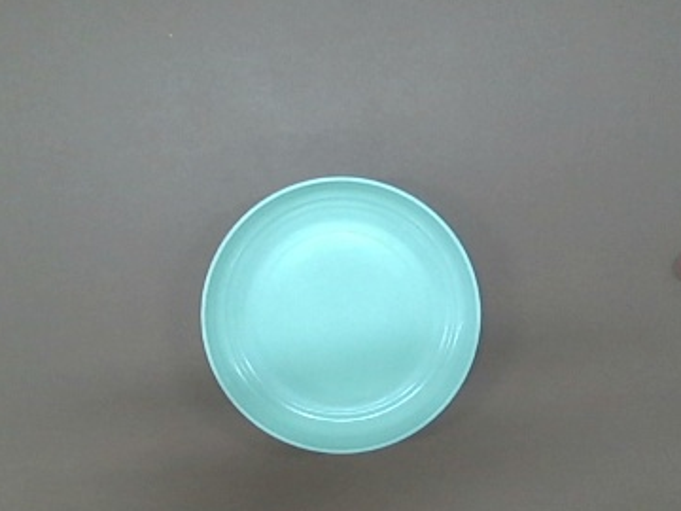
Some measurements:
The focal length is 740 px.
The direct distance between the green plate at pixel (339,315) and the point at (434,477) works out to 0.147 meters.
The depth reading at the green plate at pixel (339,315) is 0.538 meters.
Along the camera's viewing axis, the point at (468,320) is 0.521 meters out.
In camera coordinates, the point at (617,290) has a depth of 0.548 meters.
